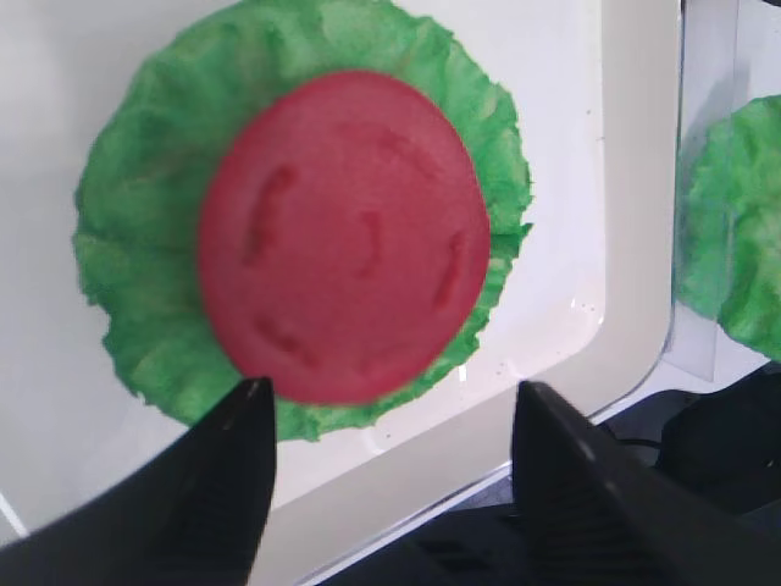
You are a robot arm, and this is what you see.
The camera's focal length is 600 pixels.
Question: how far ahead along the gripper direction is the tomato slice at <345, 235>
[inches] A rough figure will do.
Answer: 1 inch.

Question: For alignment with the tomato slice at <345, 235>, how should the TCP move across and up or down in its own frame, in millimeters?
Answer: Shift 11 millimeters to the left and 27 millimeters up.

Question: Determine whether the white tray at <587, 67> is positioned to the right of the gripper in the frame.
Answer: Yes.

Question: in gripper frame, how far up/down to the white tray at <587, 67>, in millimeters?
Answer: The TCP, moving up or down in gripper coordinates to center on the white tray at <587, 67>, needs to go 58 millimeters up.

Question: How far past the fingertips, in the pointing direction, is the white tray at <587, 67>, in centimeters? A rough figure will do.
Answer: 11 centimeters.

